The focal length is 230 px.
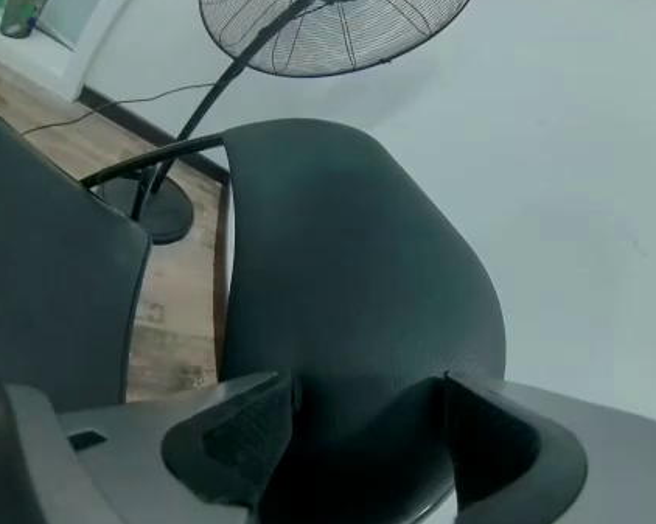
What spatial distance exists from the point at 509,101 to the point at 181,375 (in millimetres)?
1087

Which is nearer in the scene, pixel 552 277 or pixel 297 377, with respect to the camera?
pixel 297 377

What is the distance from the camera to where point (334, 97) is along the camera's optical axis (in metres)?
0.85

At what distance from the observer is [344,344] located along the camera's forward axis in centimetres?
9.8

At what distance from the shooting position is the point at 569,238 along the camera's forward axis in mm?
238

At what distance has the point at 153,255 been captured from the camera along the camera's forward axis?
75.8cm

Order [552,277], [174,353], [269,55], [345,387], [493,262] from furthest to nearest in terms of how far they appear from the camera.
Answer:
[174,353] → [269,55] → [493,262] → [552,277] → [345,387]

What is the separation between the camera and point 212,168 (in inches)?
48.94

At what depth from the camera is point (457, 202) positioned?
381mm

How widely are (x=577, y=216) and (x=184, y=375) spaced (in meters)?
0.97

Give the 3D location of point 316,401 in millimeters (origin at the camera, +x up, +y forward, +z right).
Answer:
(-59, 92, -6)

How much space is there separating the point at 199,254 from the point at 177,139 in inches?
17.51

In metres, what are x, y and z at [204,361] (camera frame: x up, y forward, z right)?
(-0.309, 0.684, -0.395)

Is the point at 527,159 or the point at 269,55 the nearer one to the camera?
the point at 527,159

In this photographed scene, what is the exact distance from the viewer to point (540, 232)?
27.1 cm

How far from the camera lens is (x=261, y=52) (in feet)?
1.80

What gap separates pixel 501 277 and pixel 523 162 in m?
0.22

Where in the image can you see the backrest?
(350,286)
